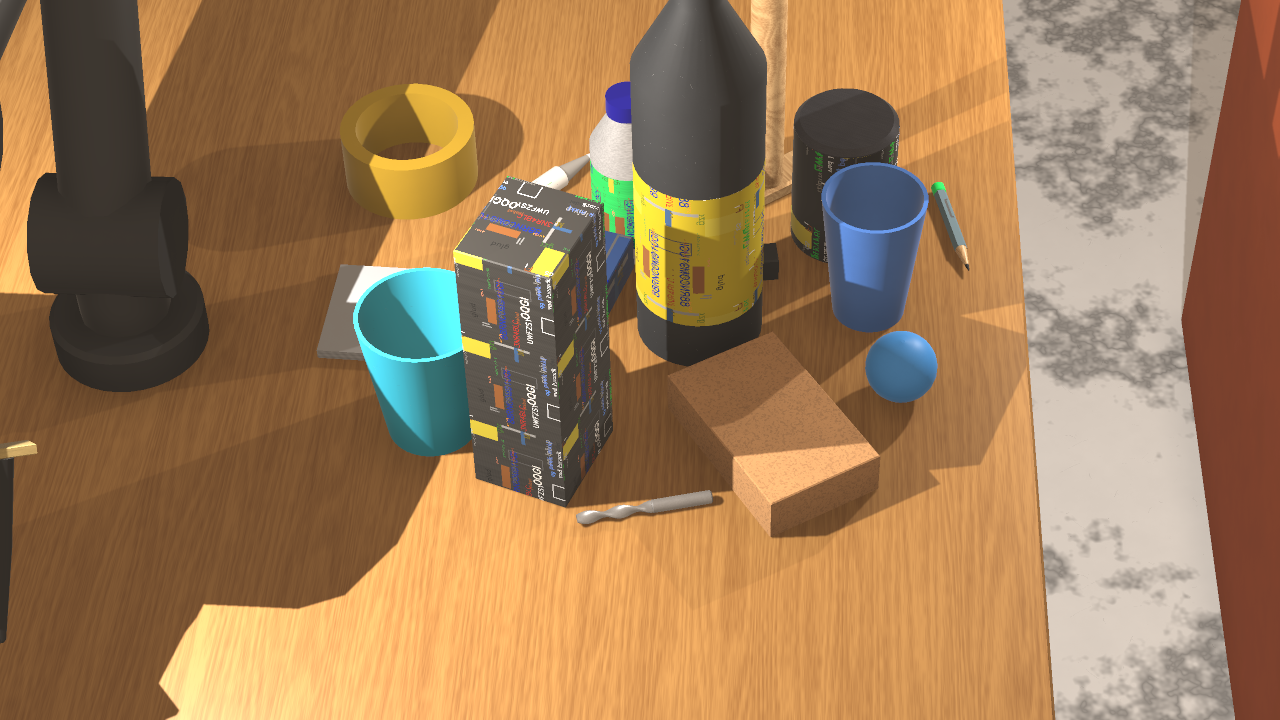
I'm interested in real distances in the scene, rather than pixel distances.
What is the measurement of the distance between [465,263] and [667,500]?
0.23 m

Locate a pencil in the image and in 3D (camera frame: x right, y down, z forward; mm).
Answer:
(950, 222), at (226, -100, 1824)

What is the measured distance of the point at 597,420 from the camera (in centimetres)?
165.9

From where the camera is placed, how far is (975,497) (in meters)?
1.65

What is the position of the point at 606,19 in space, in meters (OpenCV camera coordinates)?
(-0.027, -0.274, 2.014)

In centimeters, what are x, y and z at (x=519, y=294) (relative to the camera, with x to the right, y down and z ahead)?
(-7.3, -4.0, 152.3)

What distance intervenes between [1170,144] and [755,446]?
1356 mm

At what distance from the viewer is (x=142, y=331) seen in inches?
67.84

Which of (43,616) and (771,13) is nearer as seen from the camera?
(43,616)

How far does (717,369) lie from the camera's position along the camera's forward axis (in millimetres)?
1690

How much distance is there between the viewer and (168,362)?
172.3 centimetres

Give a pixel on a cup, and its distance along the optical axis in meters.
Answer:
(872, 242), 1.684 meters

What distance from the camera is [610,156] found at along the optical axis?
1.75m

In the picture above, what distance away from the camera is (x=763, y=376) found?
1.68 meters

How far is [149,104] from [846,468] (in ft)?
2.19

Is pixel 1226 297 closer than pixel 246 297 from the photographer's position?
No

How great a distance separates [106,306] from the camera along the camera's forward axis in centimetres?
170.0

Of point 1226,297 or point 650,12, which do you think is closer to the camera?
point 650,12

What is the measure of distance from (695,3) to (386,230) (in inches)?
15.27
